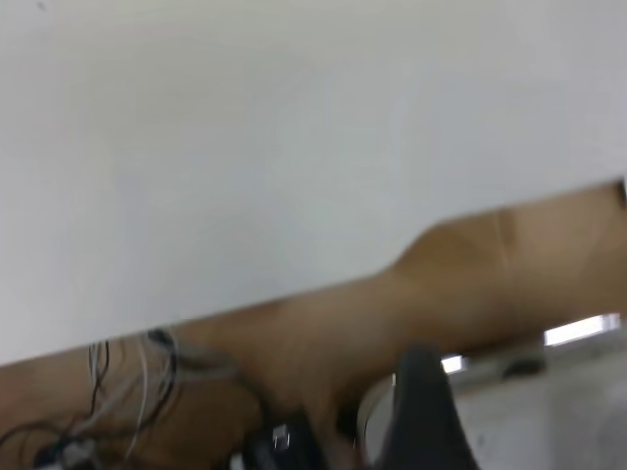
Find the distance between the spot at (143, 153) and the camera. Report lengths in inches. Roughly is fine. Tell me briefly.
The spot at (143, 153) has a depth from the camera of 17 in.
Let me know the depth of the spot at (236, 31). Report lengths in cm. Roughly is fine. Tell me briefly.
Looking through the camera, the spot at (236, 31) is about 46 cm away.
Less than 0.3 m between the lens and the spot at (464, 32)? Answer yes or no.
no
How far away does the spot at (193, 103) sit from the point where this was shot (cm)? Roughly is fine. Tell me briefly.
Seen from the camera, the spot at (193, 103) lies at a depth of 45 cm.
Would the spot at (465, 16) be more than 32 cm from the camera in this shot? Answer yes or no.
yes
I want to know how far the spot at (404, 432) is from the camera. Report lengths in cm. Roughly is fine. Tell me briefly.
The distance between the lens and the spot at (404, 432) is 10 cm.
